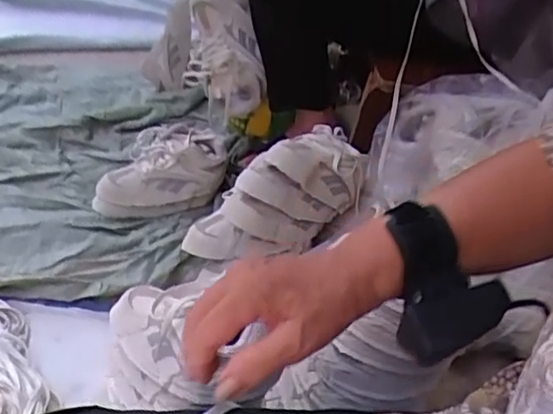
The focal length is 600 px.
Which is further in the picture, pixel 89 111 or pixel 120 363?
pixel 89 111

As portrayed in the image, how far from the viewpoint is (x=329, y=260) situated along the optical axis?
0.372m

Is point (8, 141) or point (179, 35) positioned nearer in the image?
point (8, 141)

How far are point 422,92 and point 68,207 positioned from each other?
2.289 ft

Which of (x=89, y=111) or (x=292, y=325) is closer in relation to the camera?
(x=292, y=325)

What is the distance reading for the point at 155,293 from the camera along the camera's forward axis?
0.661 m

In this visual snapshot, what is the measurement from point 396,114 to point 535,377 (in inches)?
36.37

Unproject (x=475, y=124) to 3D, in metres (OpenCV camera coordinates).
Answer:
(0.326, -0.136, 0.989)

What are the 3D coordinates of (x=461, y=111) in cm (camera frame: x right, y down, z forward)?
(31.4, -16.2, 102.5)

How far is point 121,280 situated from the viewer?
38.57 inches

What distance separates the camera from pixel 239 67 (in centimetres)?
116.4

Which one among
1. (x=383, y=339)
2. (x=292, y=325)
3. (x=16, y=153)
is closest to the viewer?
(x=292, y=325)

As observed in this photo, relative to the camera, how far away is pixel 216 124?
1444mm

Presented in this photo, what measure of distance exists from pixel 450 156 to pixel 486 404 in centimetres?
71.0

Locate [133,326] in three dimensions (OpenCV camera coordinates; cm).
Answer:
(-15.3, 12.8, 65.2)

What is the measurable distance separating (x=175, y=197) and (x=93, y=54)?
1.878ft

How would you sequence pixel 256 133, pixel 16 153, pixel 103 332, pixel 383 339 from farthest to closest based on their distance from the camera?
pixel 256 133
pixel 16 153
pixel 103 332
pixel 383 339

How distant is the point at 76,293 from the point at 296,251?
0.358m

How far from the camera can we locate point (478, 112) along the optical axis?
1.047 meters

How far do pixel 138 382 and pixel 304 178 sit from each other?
42.1 centimetres

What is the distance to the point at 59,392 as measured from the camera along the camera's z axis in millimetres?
864

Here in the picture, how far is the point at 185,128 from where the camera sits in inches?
49.09

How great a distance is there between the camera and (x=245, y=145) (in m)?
1.276
